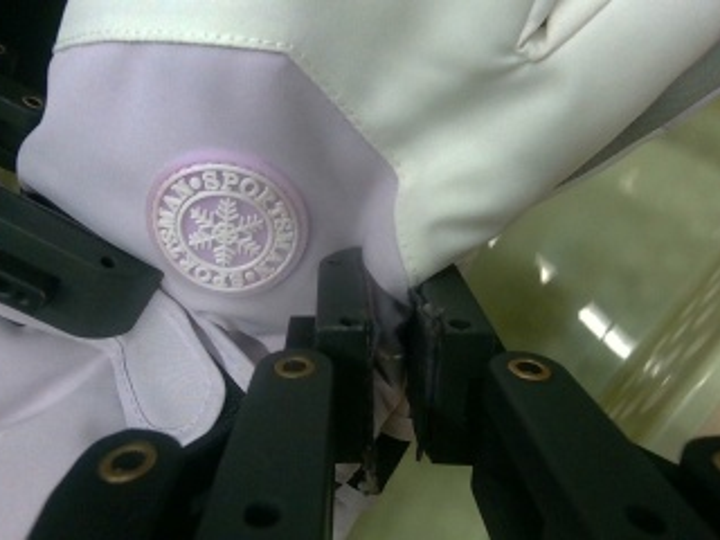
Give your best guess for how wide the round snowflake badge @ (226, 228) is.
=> roughly 28 mm
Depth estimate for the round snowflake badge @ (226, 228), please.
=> roughly 93 mm
